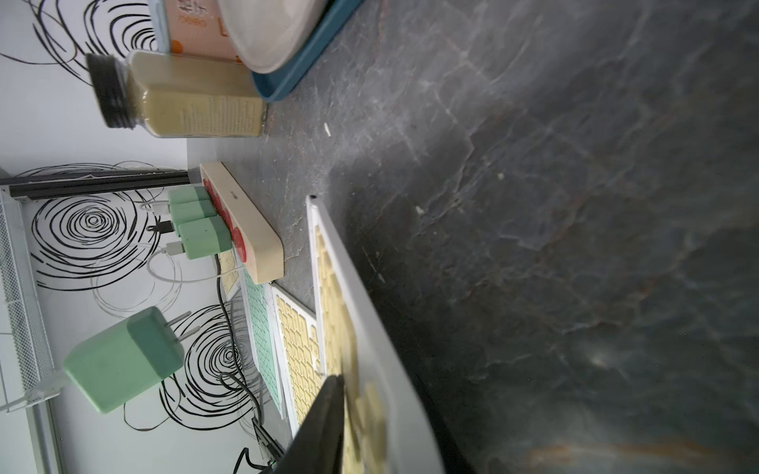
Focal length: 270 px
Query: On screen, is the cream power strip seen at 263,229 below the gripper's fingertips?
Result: no
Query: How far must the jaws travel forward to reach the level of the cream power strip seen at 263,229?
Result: 187 millimeters
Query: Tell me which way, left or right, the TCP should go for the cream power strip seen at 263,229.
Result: left
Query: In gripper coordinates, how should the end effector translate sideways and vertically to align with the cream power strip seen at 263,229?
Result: left 115 millimeters; down 30 millimeters
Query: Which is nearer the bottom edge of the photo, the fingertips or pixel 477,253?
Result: the fingertips
